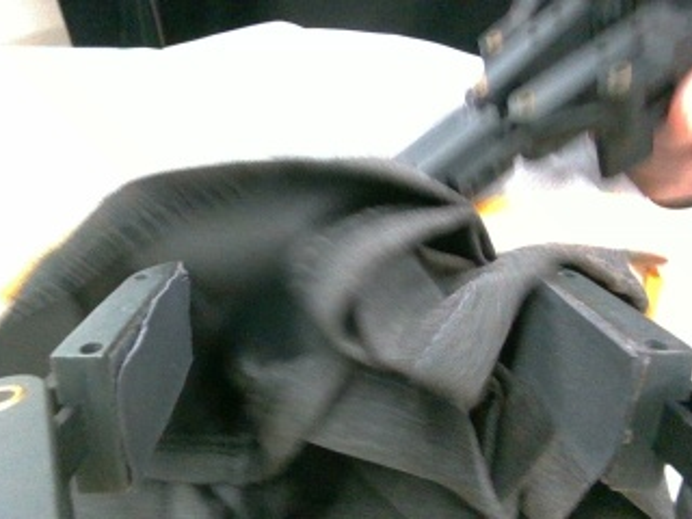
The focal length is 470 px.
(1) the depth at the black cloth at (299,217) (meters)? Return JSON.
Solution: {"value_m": 0.097}
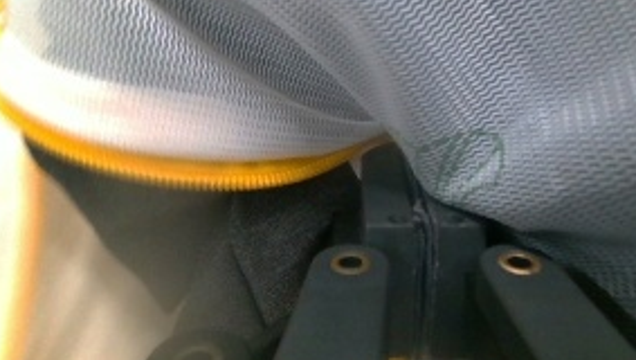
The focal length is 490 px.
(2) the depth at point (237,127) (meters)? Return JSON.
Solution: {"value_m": 0.088}
